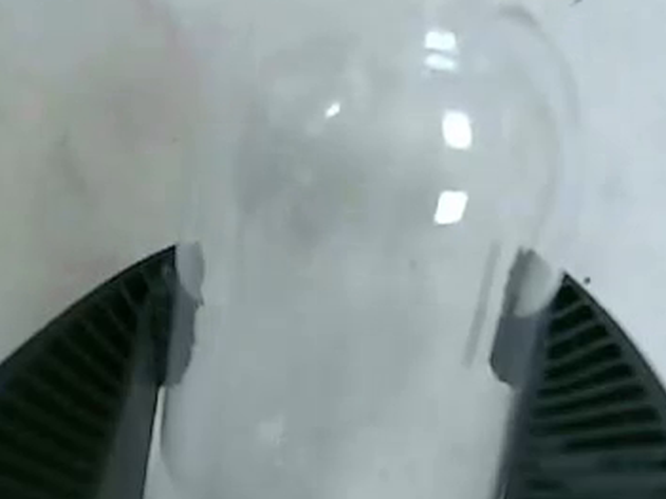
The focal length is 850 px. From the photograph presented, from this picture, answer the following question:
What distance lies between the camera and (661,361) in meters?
0.16

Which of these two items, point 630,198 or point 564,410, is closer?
point 564,410

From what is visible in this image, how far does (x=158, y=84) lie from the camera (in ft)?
0.43

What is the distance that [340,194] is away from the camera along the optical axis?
12.7cm

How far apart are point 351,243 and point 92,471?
52 millimetres

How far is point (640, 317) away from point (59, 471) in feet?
0.34

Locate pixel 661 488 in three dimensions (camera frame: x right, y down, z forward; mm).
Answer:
(34, 25, 94)

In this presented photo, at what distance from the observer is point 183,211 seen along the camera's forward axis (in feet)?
0.43

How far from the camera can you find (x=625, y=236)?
0.15m

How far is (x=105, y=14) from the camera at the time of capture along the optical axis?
127mm

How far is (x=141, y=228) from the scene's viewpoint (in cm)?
13.6

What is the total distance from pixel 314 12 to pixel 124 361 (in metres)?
0.06

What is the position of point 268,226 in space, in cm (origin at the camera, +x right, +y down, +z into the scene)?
(-1.0, -0.3, 12.9)

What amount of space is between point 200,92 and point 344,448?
6.2 centimetres

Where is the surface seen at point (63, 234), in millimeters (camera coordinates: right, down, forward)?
(-43, -2, 135)

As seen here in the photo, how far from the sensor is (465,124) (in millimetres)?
128

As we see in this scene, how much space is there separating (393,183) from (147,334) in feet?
0.14

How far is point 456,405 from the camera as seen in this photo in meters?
0.14
